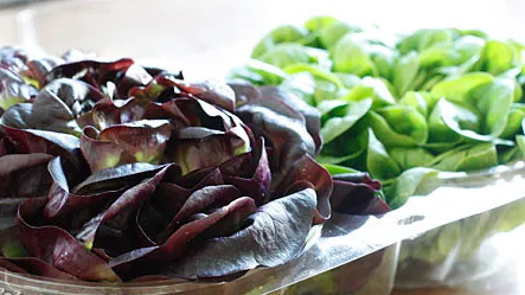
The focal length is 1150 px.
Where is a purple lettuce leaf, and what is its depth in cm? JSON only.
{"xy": [255, 241], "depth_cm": 35.1}
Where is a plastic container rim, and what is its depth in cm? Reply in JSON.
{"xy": [50, 283], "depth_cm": 36.2}
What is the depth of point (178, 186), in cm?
36.6
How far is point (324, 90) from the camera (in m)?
0.466
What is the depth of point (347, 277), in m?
0.424
